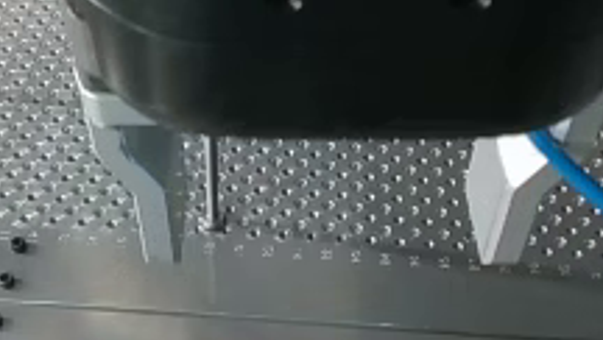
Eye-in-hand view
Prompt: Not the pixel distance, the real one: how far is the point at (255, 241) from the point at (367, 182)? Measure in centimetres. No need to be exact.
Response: roughly 10 cm

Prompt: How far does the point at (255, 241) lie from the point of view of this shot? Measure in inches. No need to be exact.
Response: roughly 23 in

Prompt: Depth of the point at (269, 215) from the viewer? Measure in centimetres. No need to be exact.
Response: roughly 60 cm

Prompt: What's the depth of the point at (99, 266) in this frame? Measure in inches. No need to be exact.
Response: roughly 22 in

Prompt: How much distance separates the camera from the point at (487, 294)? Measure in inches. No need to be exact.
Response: roughly 22 in

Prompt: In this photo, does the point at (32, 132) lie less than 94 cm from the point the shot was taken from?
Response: yes

